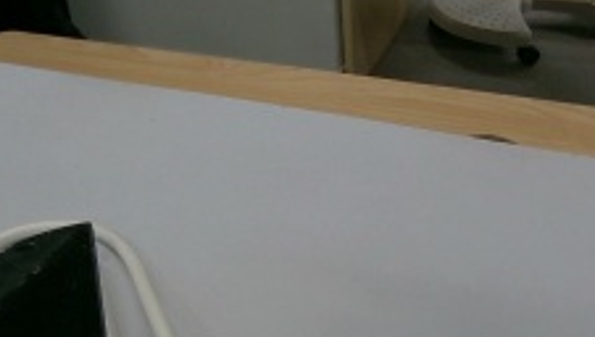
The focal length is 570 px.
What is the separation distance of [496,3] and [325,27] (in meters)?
0.64

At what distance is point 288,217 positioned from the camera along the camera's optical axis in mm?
325

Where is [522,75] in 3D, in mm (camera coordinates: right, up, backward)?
(624, 258, -1572)

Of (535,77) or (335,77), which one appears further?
(535,77)

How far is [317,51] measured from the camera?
1504mm

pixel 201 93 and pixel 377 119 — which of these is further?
pixel 201 93

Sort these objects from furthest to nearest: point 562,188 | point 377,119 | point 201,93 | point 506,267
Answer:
point 201,93 → point 377,119 → point 562,188 → point 506,267

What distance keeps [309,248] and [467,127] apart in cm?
17.5

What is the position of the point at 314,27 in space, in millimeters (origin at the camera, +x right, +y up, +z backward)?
(46, 354, -1468)

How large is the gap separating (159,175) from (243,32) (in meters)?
1.23

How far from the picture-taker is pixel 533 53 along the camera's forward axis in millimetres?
1626

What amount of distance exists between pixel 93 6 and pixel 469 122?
1.48 m

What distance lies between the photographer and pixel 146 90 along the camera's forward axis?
463 millimetres

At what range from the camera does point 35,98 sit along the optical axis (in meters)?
0.47

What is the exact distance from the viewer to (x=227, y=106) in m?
0.43

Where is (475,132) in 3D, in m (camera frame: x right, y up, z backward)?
(0.127, 0.025, -0.404)

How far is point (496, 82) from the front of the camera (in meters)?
1.55

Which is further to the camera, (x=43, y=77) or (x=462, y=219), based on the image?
(x=43, y=77)

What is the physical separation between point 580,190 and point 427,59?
1.44 meters

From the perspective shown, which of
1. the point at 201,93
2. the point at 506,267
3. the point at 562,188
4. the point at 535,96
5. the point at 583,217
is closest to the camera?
the point at 506,267

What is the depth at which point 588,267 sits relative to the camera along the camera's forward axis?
0.27 metres

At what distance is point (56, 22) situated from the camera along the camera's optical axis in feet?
4.55

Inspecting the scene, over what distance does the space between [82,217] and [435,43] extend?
62.89 inches
